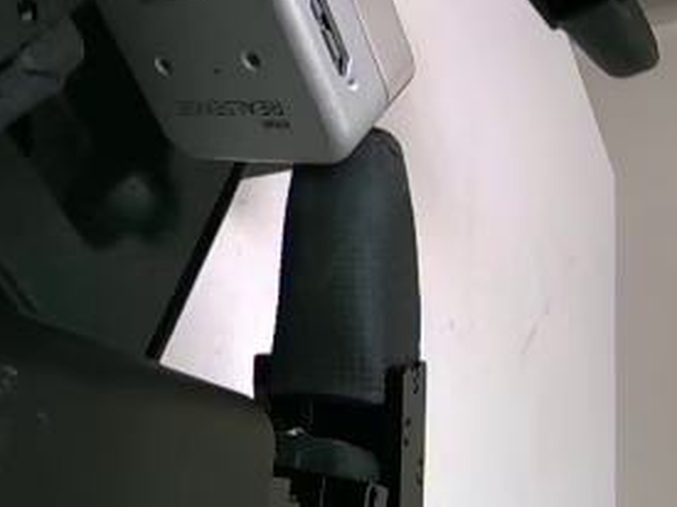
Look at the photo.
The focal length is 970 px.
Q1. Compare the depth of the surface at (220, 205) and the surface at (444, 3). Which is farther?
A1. surface at (444, 3)

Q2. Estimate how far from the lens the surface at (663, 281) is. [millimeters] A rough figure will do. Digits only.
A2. 1076

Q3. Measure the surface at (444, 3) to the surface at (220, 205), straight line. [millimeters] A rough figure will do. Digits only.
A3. 425

